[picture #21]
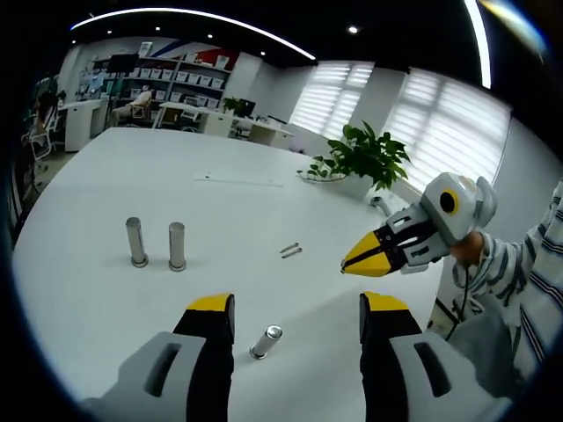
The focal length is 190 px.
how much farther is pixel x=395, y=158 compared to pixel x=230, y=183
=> around 0.272 metres
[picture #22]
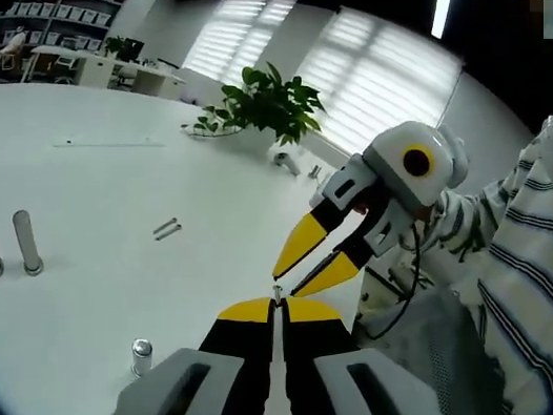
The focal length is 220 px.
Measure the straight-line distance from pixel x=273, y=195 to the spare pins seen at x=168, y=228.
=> around 0.350 metres
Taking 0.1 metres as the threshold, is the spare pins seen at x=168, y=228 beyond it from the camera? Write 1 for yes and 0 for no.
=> 1
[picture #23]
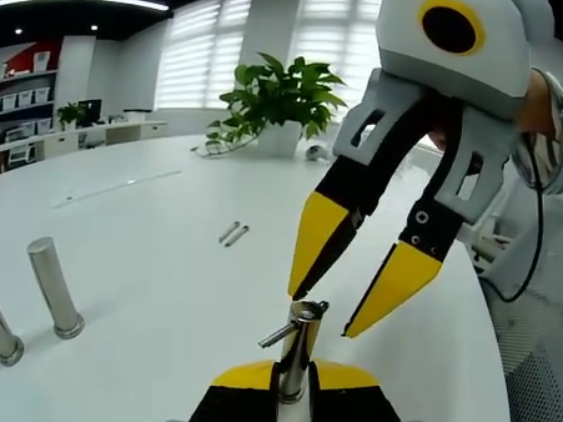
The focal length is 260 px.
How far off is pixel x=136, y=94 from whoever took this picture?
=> around 3.890 metres
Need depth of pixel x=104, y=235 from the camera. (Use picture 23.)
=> around 0.249 metres
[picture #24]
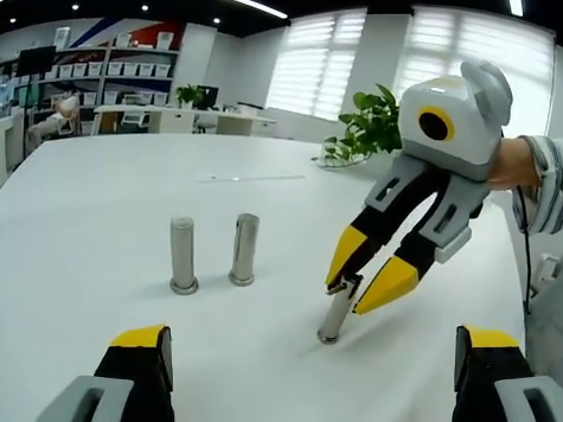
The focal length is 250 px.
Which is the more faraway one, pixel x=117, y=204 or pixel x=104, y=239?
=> pixel x=117, y=204
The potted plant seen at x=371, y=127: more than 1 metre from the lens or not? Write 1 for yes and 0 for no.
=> 0
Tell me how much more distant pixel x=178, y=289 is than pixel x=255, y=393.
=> around 0.069 metres
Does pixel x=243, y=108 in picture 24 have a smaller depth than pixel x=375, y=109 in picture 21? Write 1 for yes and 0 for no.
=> 0
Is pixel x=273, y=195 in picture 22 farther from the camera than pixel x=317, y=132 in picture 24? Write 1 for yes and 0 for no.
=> 0
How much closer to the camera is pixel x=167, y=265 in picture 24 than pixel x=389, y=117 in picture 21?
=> 1.981 metres
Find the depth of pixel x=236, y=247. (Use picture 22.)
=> around 0.339 metres
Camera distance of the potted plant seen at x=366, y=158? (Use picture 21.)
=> around 0.749 metres
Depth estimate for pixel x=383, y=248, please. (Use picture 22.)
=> around 0.161 metres
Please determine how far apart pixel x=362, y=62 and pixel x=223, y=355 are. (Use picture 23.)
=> around 2.649 metres
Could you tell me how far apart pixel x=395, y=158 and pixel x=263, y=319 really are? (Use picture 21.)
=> around 0.854 metres
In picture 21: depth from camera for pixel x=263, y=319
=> around 0.198 metres
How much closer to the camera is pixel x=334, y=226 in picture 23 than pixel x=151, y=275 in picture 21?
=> 0.064 metres
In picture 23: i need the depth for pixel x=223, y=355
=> around 0.139 metres
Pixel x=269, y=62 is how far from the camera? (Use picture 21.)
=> around 4.136 metres
